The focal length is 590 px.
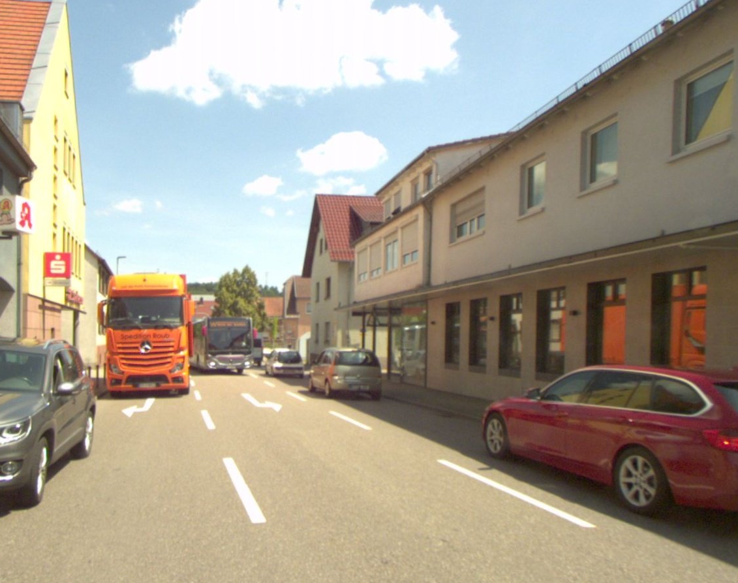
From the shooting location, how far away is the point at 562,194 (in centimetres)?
1480

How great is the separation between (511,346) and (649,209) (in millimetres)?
5974

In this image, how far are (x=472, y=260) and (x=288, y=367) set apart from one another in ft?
40.5

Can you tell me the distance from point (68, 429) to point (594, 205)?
11320 mm

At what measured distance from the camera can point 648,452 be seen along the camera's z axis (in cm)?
599

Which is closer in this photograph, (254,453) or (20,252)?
(254,453)

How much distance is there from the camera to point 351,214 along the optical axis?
40.3 metres

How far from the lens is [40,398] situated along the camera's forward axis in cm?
573

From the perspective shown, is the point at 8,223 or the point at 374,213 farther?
the point at 374,213

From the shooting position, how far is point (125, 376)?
53.4 ft

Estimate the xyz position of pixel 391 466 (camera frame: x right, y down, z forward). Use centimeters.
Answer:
(24, 240, 819)

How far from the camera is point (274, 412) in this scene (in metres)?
14.0

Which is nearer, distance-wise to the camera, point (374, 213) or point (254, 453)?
point (254, 453)

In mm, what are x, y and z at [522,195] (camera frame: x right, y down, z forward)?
(3617, -2353, 16612)

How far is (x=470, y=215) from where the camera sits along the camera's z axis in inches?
781

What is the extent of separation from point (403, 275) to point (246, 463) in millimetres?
17113

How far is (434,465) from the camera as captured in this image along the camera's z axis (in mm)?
8470

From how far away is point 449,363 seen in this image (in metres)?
20.7

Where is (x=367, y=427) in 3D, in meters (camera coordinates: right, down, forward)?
(-0.14, 2.81, 12.28)

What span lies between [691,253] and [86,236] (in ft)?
79.1

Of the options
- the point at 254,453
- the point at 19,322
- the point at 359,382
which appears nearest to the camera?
the point at 254,453

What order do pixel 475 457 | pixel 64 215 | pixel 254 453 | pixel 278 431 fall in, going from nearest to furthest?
1. pixel 254 453
2. pixel 475 457
3. pixel 278 431
4. pixel 64 215

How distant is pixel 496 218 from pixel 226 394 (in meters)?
9.61
